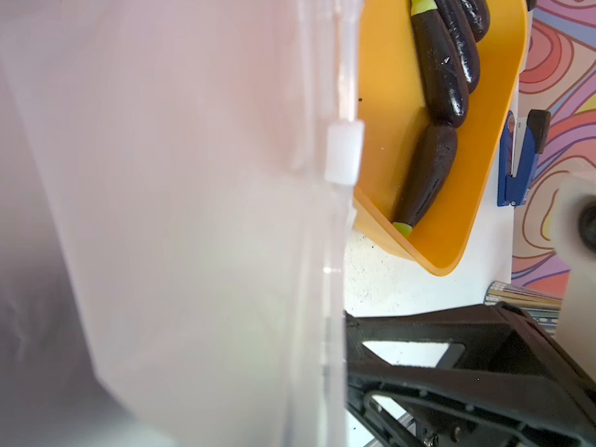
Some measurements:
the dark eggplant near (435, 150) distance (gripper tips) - 14 inches
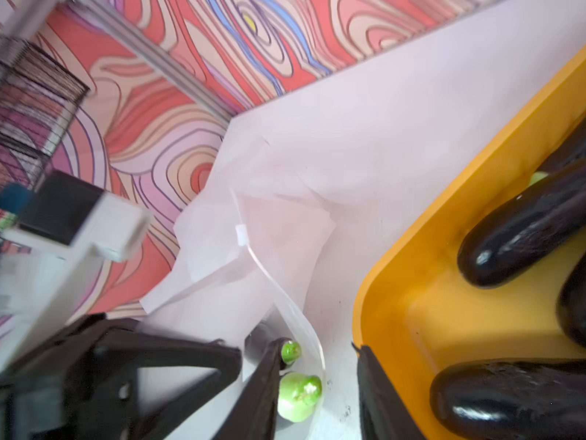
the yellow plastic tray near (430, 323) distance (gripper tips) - 6 inches
